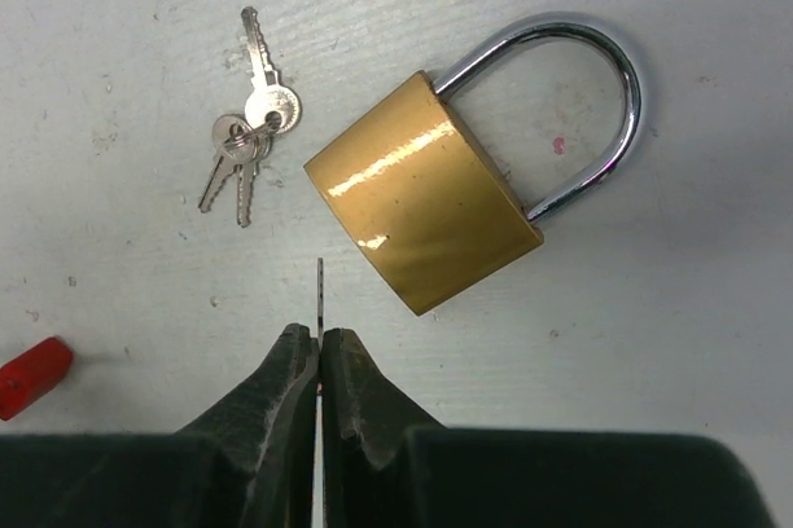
est. distance the brass padlock at pixel (408,181) to the key at pixel (271,108):
5.9 cm.
